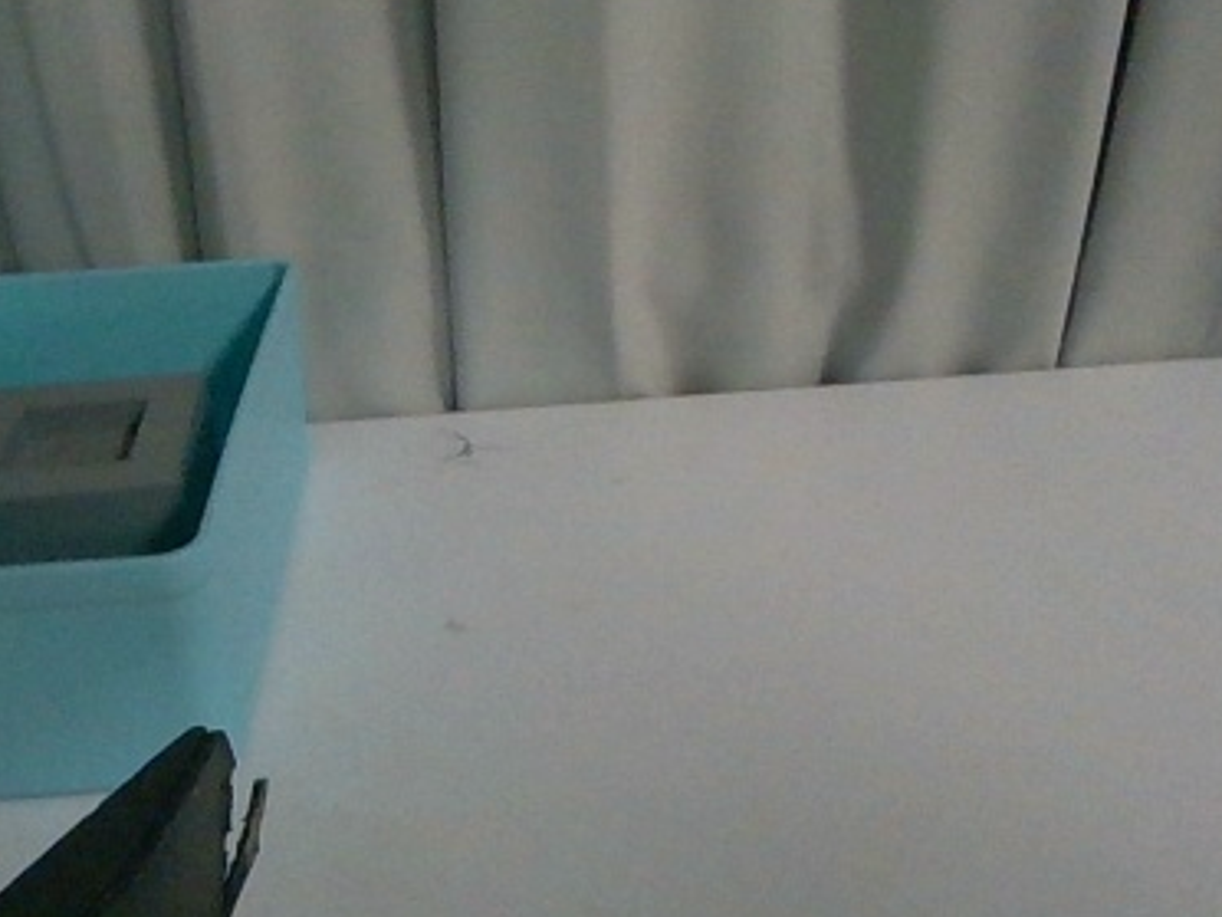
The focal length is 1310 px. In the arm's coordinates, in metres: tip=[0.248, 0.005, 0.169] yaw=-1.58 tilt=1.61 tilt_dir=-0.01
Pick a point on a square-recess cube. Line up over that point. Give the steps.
Square-recess cube: pixel (70, 468)
Spot straight below the gripper: below the picture
Offset right in the picture: about -0.213 m
Offset up in the picture: about 0.348 m
Picture right, in the arm's axes = (cos(yaw), sin(yaw)) = (cos(-1.58), sin(-1.58)) = (-0.009, -1.000)
Picture up, in the arm's axes = (-sin(yaw), cos(yaw)) = (1.000, -0.009)
Move = offset right * picture right + offset up * picture up = -0.213 * (-0.009, -1.000) + 0.348 * (1.000, -0.009) = (0.350, 0.210) m
New position = tip + move = (0.248, 0.005) + (0.350, 0.210) = (0.598, 0.215) m
Length of the move = sqrt(0.350^2 + 0.210^2) = 0.408 m
Lined up before the move (within 0.02 m)? 0.408 >= 0.02, so no
